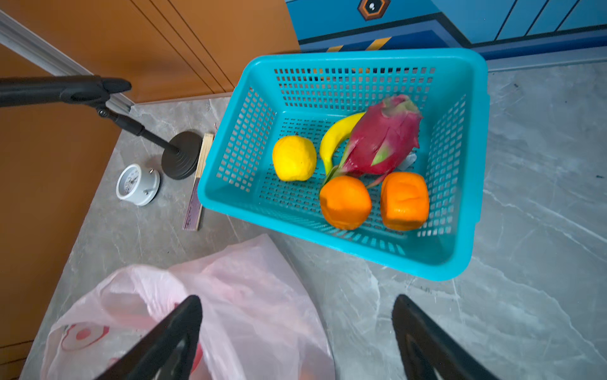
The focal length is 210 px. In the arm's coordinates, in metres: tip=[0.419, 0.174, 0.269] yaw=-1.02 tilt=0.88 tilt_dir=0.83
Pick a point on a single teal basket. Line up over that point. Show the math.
Single teal basket: at (362, 253)
Spot straight below the gripper: (349, 281)
Gap right in the image ~ 0.026 m
Gap up in the image ~ 0.031 m
Image right, in the arm's axes = (cos(yaw), sin(yaw)) = (cos(-1.02), sin(-1.02)) = (0.523, -0.852)
Image up, in the arm's axes = (-sin(yaw), cos(yaw)) = (0.852, 0.523)
Move = gap right * image right + gap up * image up = 0.026 * (0.523, -0.852) + 0.031 * (0.852, 0.523) = (0.040, -0.006) m
New position = tip + move = (0.419, 0.174) + (0.040, -0.006) = (0.459, 0.168) m
Length of the move = sqrt(0.040**2 + (-0.006)**2) = 0.040 m
Lined up before moving (within 0.02 m)? 0.040 >= 0.02, so no
